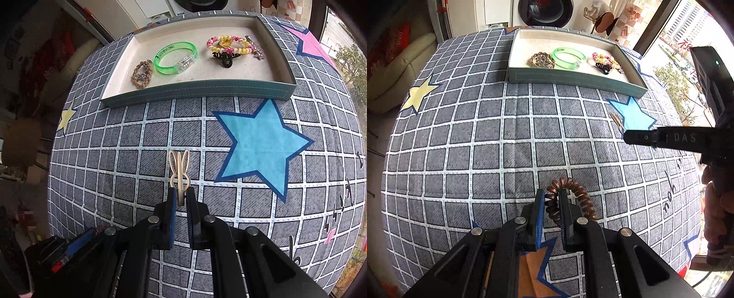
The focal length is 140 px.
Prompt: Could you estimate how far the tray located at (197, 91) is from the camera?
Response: about 16.3 centimeters

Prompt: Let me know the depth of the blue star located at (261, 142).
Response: about 14.2 centimeters

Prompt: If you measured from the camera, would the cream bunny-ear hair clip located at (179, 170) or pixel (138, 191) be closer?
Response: the cream bunny-ear hair clip located at (179, 170)

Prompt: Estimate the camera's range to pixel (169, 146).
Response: about 17.7 centimeters

